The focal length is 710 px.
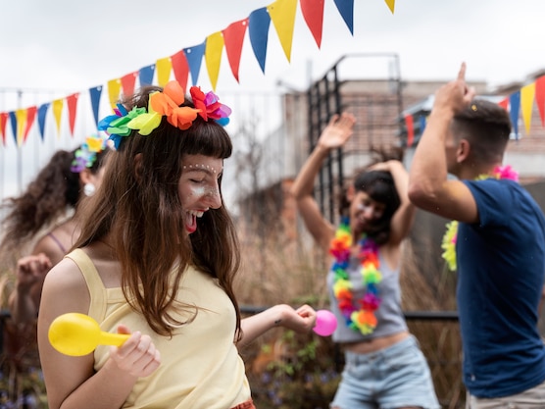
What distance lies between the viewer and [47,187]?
339 centimetres

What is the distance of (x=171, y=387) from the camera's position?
1.62 m

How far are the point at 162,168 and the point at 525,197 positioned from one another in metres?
1.53

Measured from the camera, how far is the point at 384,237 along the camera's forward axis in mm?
3824

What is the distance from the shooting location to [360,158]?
1110 centimetres

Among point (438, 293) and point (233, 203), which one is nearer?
point (438, 293)

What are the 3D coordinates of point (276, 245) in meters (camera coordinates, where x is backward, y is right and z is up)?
(-6.46, 0.04, -0.37)

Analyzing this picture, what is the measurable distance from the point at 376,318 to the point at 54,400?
2328 millimetres

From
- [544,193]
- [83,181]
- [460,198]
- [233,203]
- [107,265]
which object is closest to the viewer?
[107,265]

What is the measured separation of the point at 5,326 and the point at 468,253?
3.57 meters

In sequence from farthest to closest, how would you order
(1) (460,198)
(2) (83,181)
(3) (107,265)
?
1. (2) (83,181)
2. (1) (460,198)
3. (3) (107,265)

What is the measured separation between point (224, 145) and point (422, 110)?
439 centimetres

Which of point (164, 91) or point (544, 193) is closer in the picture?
point (164, 91)

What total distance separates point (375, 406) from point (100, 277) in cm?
231

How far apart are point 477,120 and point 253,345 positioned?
9.89ft

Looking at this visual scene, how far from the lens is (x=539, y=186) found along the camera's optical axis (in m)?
4.87

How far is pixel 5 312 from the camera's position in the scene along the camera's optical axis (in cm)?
469

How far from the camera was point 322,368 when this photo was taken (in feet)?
16.8

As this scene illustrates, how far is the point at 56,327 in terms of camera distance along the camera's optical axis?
4.14 ft

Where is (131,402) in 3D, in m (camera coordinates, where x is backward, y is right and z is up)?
(-1.60, -0.32, -0.45)

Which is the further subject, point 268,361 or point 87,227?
point 268,361

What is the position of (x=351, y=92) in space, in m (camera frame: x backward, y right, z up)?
(-11.78, 1.30, 1.85)

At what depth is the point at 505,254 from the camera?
2.55 metres
